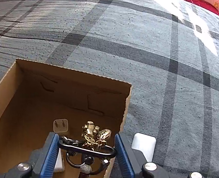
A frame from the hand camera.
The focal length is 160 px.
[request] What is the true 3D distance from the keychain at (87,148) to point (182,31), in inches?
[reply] 23.0 in
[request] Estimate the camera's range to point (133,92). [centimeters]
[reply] 36.1 cm
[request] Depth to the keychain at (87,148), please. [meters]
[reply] 0.110 m
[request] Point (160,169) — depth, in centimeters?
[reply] 7.7 cm
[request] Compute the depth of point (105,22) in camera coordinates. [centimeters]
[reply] 52.3 cm
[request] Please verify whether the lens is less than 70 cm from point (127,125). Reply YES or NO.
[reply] YES
